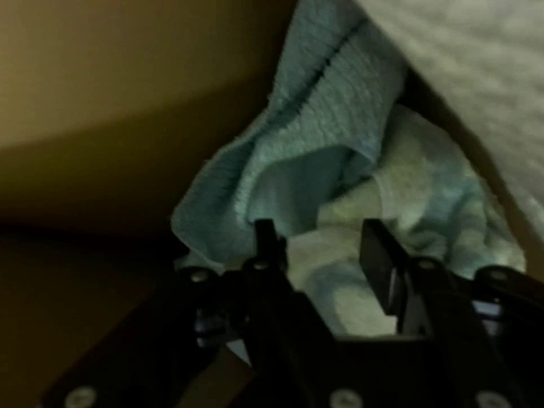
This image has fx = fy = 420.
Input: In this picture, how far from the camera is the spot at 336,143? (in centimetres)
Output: 17.0 centimetres
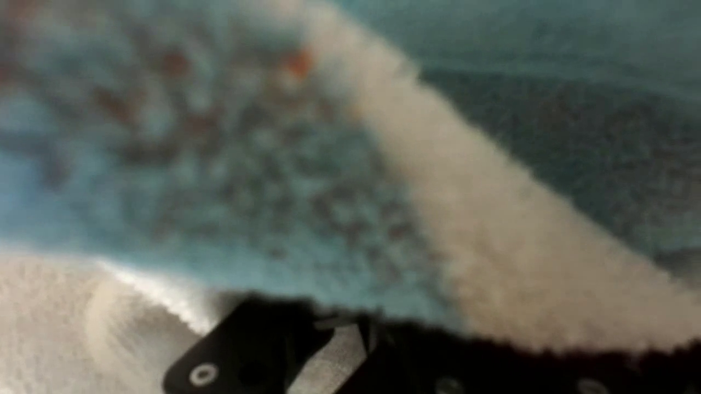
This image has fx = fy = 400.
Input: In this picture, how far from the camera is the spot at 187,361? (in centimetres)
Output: 8.4 centimetres
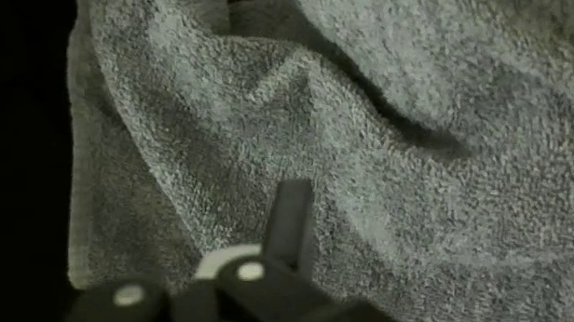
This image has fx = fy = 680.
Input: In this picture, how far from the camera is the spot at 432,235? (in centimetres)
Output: 28.2 centimetres
